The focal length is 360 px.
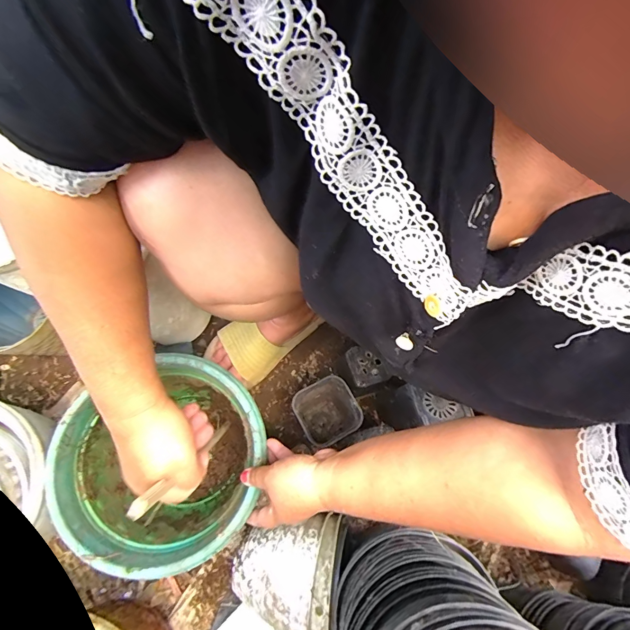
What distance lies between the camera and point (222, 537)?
0.401 metres

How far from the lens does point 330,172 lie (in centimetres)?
17.1

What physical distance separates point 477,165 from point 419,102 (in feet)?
0.115

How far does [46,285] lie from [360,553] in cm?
42.2

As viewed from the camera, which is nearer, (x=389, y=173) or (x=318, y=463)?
(x=389, y=173)

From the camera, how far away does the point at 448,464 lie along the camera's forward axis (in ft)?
0.913

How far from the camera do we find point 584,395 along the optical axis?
170 mm

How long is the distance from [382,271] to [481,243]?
57mm

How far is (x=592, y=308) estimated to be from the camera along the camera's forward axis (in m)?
0.158

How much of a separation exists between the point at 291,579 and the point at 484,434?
310 millimetres

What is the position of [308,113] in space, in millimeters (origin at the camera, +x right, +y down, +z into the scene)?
(-3, -90, 161)

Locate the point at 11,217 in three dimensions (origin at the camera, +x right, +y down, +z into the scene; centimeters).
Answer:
(-19.3, -6.2, 22.9)

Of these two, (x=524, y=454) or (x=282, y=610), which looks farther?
(x=282, y=610)

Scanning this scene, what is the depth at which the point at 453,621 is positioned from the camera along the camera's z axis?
0.266 metres

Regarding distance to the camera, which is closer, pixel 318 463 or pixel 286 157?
pixel 286 157

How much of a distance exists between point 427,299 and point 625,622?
0.429 metres

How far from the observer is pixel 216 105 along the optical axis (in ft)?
0.522

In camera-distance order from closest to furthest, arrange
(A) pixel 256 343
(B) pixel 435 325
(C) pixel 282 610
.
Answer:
(B) pixel 435 325 < (C) pixel 282 610 < (A) pixel 256 343

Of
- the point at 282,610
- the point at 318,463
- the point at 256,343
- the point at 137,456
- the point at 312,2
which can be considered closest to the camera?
the point at 312,2

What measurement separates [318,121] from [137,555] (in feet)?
1.557

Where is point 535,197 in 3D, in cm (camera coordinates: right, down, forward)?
(10.5, -5.6, 17.1)

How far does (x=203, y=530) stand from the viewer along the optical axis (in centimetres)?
43.7

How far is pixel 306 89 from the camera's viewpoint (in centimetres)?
14.9
